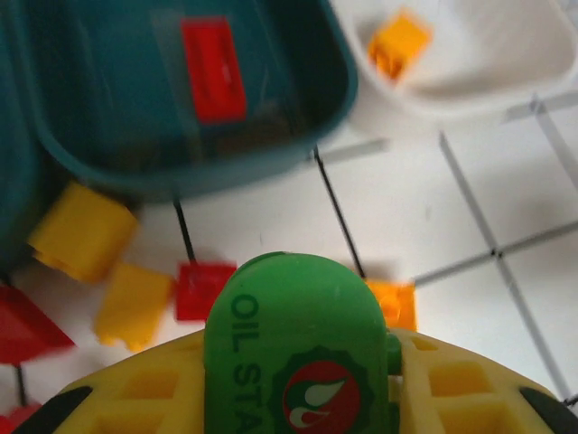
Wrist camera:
does pixel [402, 115] sit further than 5.4 inches away from the lens
Answer: yes
How far is it from pixel [290, 129] over to the red brick at [212, 68]? Use inches.
Answer: 2.6 inches
